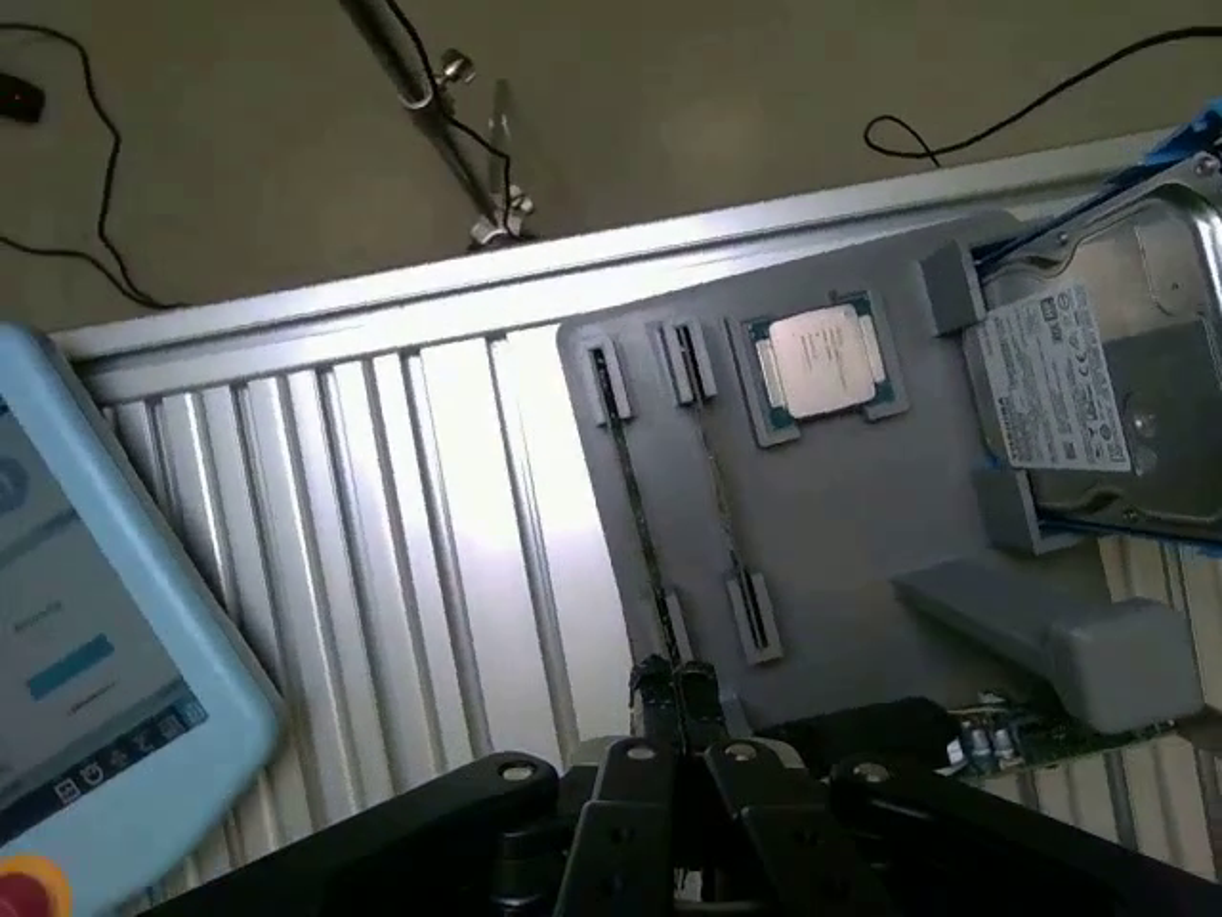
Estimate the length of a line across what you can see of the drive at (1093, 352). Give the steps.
Physical span: about 11.1 cm
Edge pixels: (1093, 201), (1093, 528)
Span in pixels = 528 - 201 = 327 px
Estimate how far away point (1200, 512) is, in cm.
20.3
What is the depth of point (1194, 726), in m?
0.232
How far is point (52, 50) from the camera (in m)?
1.191
